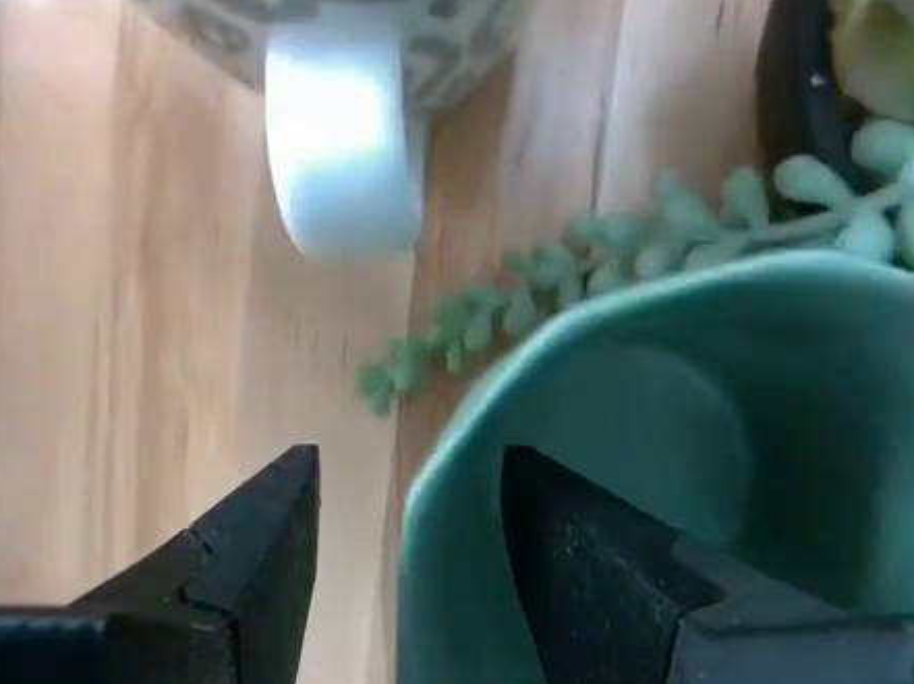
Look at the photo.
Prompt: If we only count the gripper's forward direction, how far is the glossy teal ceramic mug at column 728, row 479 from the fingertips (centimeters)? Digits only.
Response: 4.1

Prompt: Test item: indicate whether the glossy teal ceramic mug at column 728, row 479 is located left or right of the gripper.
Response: right

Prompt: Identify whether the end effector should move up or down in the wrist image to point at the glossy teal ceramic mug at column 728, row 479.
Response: down

